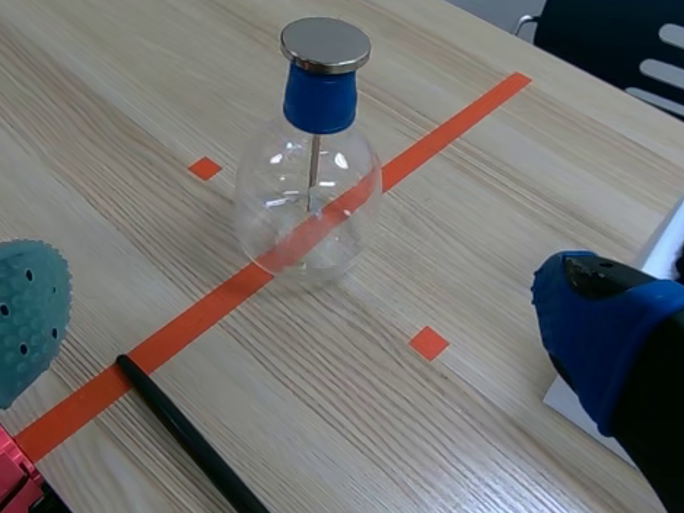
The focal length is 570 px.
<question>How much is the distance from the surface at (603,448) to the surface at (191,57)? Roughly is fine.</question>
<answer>distance from the surface at (603,448) to the surface at (191,57) is roughly 46 cm</answer>
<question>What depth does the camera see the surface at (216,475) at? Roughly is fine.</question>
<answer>The surface at (216,475) has a depth from the camera of 29 cm.</answer>
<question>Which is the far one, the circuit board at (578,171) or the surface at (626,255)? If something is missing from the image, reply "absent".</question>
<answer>absent</answer>
